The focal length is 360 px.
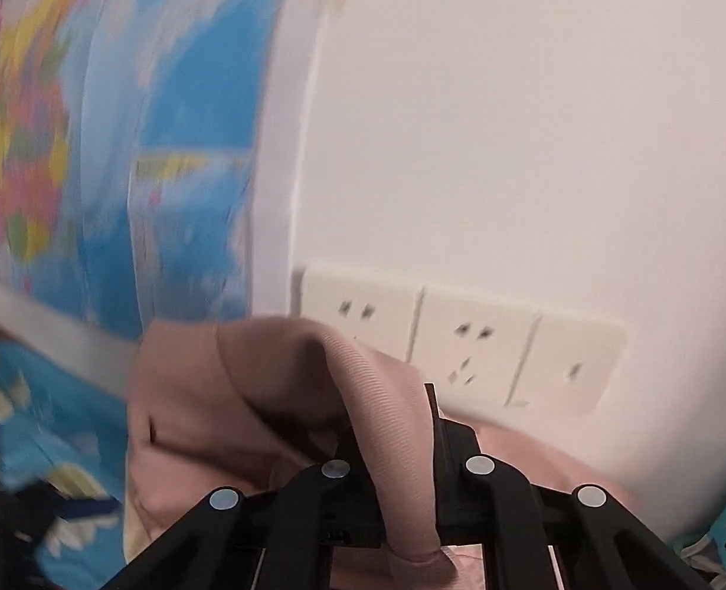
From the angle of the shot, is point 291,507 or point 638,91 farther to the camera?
point 638,91

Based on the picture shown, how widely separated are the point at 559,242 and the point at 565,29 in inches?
5.71

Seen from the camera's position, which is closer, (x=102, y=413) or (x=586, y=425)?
(x=586, y=425)

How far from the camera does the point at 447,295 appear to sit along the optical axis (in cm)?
23.8

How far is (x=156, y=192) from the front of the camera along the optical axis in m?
0.252

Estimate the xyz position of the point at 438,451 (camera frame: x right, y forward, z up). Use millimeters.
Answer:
(18, 83, -39)

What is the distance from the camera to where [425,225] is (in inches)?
8.89

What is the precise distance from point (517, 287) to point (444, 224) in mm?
65

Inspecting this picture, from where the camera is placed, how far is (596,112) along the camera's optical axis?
0.174 meters

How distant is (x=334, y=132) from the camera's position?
0.214 m

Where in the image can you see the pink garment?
(385,426)

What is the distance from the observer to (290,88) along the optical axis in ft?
0.674

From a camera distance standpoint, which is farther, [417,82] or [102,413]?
[102,413]

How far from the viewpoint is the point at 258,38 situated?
193 mm

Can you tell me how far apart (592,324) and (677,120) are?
168mm

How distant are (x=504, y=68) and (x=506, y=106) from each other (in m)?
0.025

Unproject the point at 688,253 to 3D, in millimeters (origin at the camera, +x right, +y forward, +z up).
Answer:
(241, 191, 36)

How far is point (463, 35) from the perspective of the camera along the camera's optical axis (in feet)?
0.570
